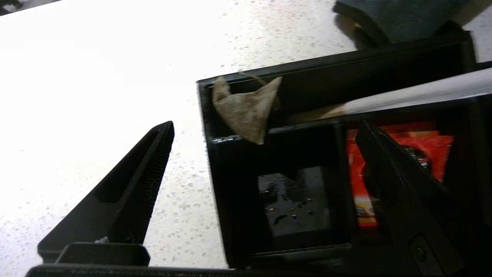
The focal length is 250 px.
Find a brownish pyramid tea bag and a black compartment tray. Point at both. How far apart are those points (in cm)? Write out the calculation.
Brownish pyramid tea bag: at (246, 110), depth ≈ 13.9 cm
Black compartment tray: at (215, 173), depth ≈ 15.4 cm
Difference in the image plane ≈ 4.2 cm
Depth difference = 15.4 - 13.9 = 1.5 cm
Distance = √(difference in the image plane² + depth difference²) = √(4.2² + 1.5²) = 4.5 cm
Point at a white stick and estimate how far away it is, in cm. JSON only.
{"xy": [414, 94], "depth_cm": 14.7}
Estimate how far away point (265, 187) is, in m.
0.212
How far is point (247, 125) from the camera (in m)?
0.140
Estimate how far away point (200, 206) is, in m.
0.230
